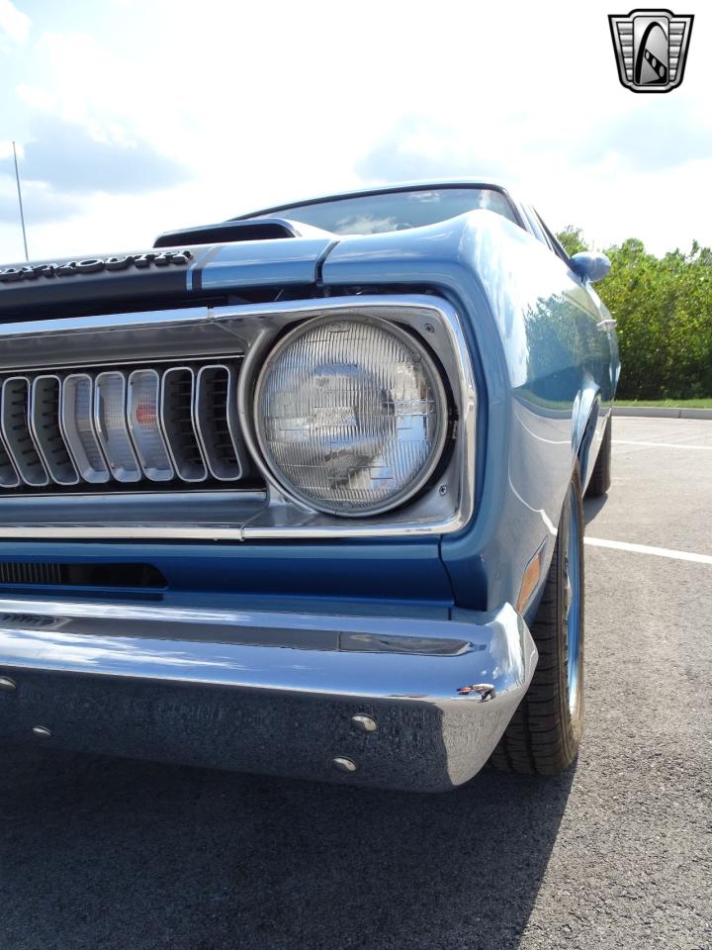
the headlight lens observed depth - 45.1 inches.
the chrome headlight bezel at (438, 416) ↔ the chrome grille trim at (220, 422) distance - 8.6 inches.
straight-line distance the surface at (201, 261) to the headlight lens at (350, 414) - 7.6 inches.
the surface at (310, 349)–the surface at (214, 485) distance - 6.6 inches.
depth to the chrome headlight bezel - 44.2 inches.
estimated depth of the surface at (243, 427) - 46.0 inches.
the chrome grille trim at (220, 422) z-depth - 47.8 inches.
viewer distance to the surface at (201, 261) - 45.8 inches.
